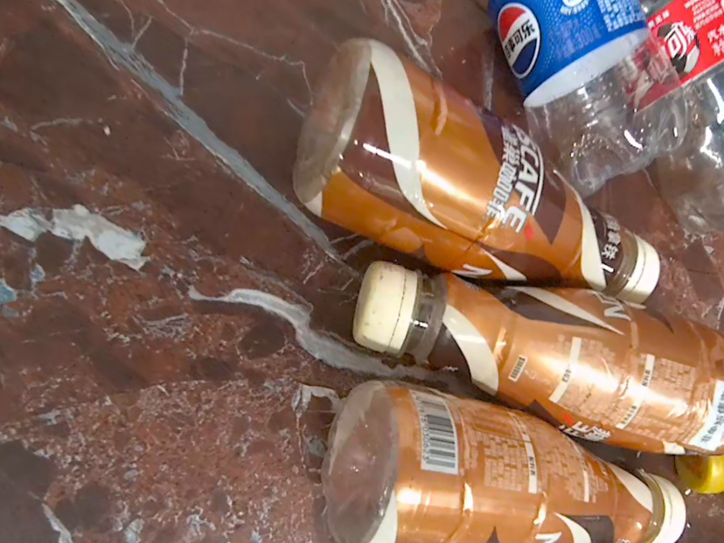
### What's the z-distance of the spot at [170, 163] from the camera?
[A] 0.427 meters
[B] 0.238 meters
[B] 0.238 meters

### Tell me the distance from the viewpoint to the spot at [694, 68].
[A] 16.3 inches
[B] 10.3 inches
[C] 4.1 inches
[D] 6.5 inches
[B] 10.3 inches

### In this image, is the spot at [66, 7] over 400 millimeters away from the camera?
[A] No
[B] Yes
[A] No

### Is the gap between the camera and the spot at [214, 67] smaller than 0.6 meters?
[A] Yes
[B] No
[A] Yes

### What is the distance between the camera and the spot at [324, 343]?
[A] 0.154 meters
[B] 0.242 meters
[B] 0.242 meters

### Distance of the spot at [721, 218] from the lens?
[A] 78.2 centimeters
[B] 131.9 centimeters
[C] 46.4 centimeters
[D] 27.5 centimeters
[D] 27.5 centimeters

